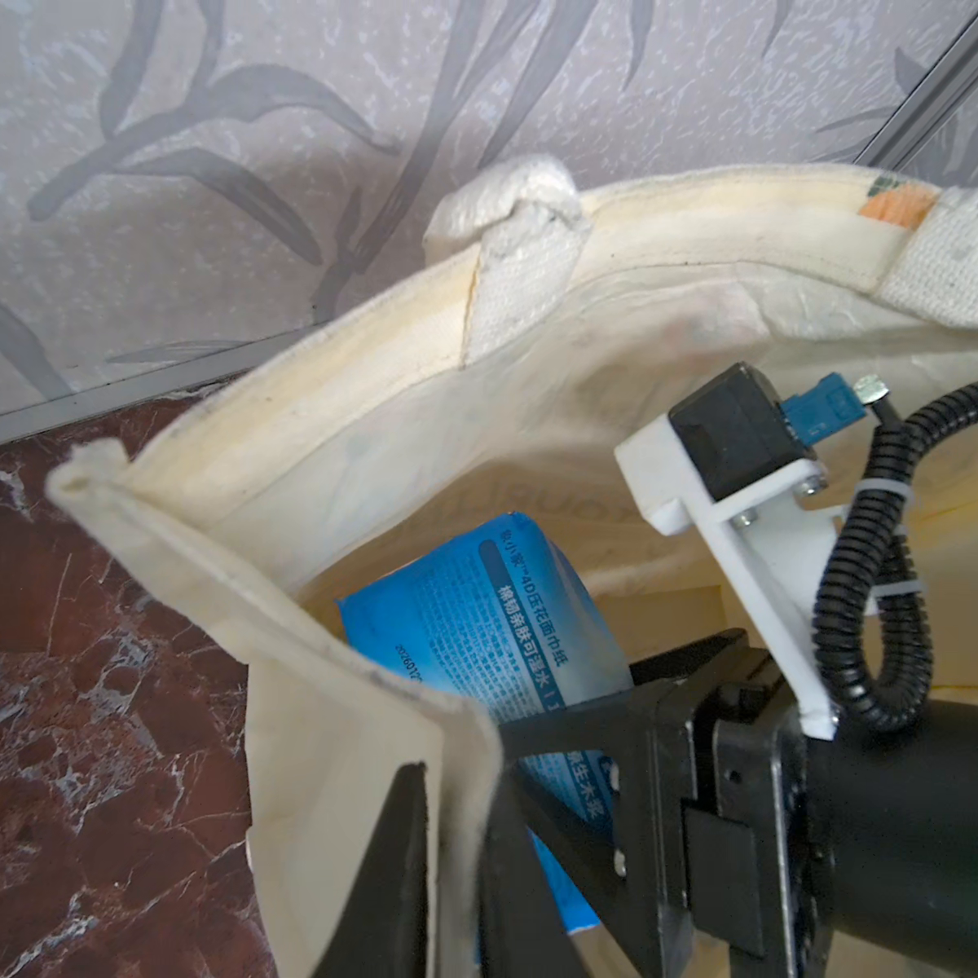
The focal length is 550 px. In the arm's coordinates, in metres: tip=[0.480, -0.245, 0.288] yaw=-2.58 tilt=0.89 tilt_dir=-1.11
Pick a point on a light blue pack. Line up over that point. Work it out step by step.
Light blue pack: pixel (482, 623)
Where the gripper would land: (460, 796)
Gap right in the picture ≈ 0.019 m
Gap up in the picture ≈ 0.045 m
Picture right, in the arm's axes = (cos(yaw), sin(yaw)) = (cos(-2.58), sin(-2.58)) = (-0.846, -0.533)
Picture up, in the arm's axes = (-sin(yaw), cos(yaw)) = (0.533, -0.846)
Move = gap right × picture right + gap up × picture up = 0.019 × (-0.846, -0.533) + 0.045 × (0.533, -0.846) = (0.008, -0.048) m
Goal = tip + move = (0.480, -0.245) + (0.008, -0.048) = (0.488, -0.293) m
Distance to move = √(0.008² + (-0.048)²) = 0.049 m
Lined up before the move (within 0.02 m)? 0.049 ≥ 0.02, so no
